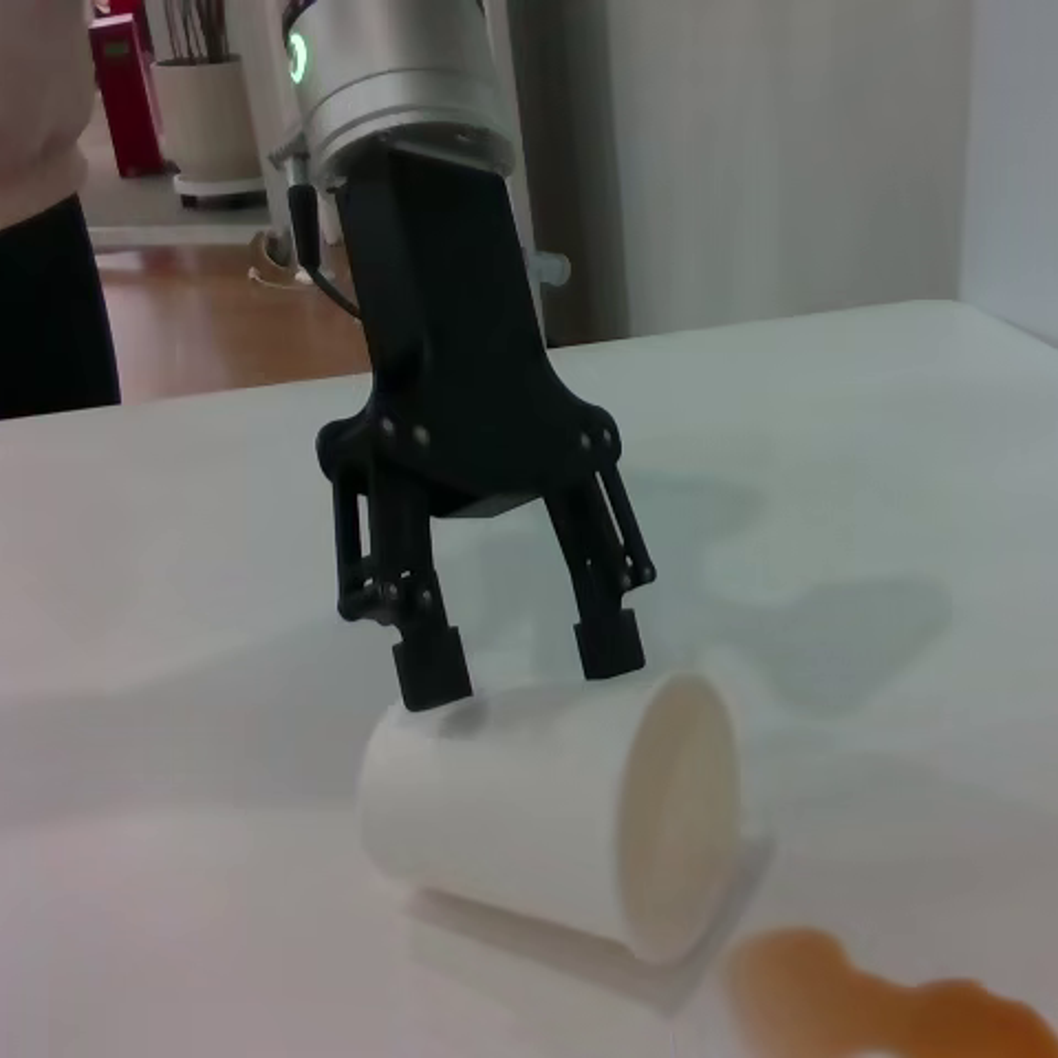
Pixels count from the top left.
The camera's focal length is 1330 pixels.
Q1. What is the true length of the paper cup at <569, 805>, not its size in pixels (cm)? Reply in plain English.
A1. around 9.9 cm

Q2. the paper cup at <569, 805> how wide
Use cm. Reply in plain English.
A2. About 5.5 cm, judging by the image.

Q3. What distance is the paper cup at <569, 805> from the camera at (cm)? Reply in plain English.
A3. I'd estimate 30.6 cm.

